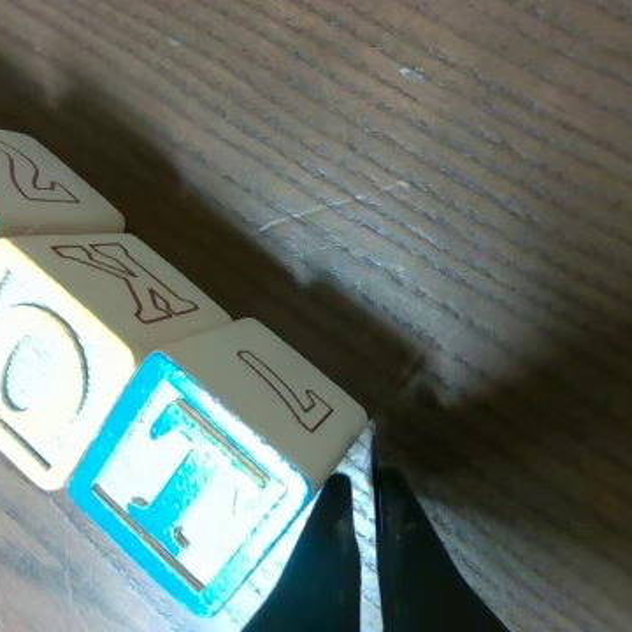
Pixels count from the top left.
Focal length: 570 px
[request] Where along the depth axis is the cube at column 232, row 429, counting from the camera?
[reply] 0.078 meters or so.
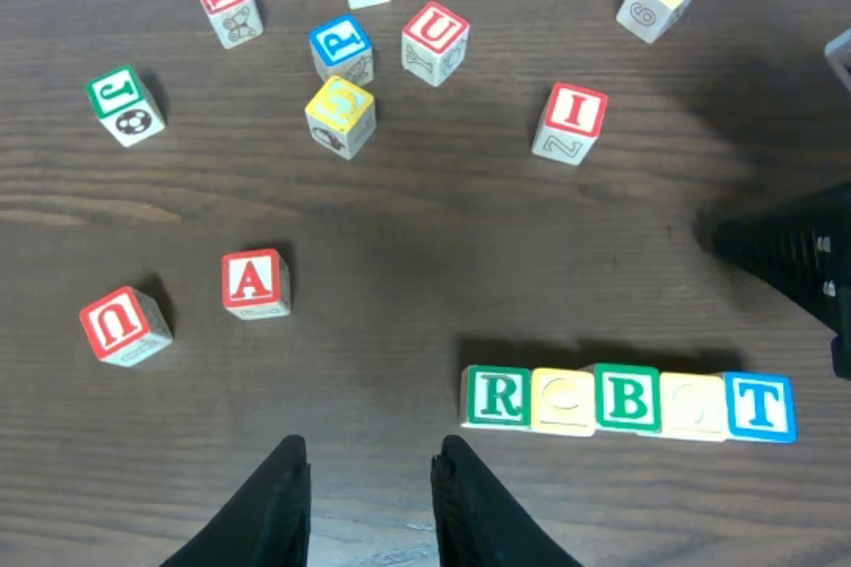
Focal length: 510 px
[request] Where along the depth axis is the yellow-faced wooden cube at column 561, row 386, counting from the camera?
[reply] 0.245 meters or so.
